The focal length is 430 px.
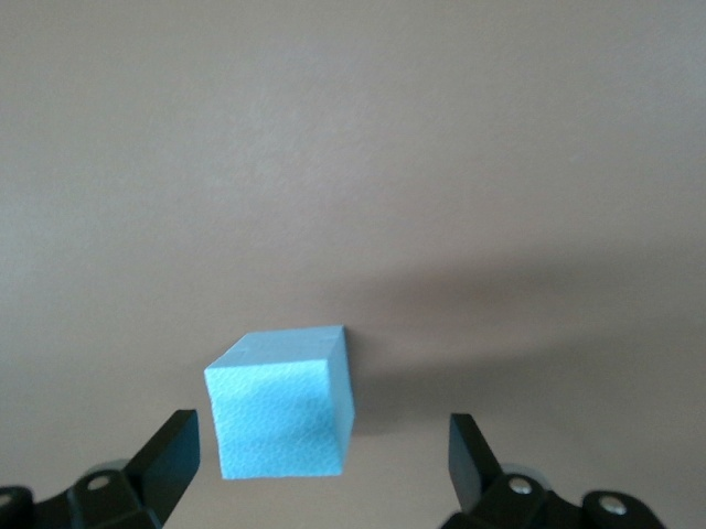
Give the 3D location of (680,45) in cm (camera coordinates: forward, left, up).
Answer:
(22.1, -16.9, 11.5)

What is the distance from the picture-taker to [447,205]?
9.49 inches

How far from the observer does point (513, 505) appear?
0.097 m

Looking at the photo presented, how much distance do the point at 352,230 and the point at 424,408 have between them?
115 millimetres

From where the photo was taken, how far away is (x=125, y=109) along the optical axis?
25.1 cm

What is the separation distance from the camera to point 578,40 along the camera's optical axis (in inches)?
8.84

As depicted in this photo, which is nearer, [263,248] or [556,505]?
[556,505]

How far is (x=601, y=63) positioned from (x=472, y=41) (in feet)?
0.227

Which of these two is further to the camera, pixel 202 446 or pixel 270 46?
pixel 202 446

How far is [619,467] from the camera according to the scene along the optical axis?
250 mm

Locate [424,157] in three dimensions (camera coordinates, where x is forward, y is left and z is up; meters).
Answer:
(0.239, -0.038, 0.061)

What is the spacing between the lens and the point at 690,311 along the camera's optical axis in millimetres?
236

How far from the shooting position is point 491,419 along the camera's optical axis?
253 mm

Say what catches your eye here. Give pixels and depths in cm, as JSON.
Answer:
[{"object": "block", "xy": [281, 403], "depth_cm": 20.1}]

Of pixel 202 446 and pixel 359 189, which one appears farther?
pixel 202 446

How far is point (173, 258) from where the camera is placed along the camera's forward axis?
0.852 feet

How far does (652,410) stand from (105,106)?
36.7 centimetres

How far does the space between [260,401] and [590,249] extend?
0.194m
